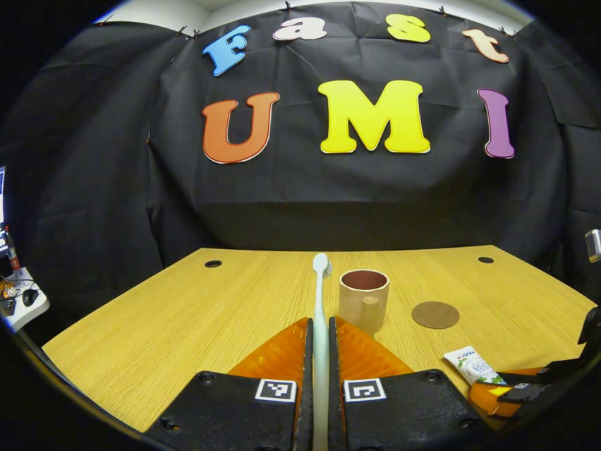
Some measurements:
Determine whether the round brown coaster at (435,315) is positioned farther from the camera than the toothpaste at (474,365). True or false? True.
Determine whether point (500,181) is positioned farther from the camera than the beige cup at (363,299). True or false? True.
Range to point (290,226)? 69.0 cm.
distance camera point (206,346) 27.4 cm.
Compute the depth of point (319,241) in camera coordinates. 68.7 cm.
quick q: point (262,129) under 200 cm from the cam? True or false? True.
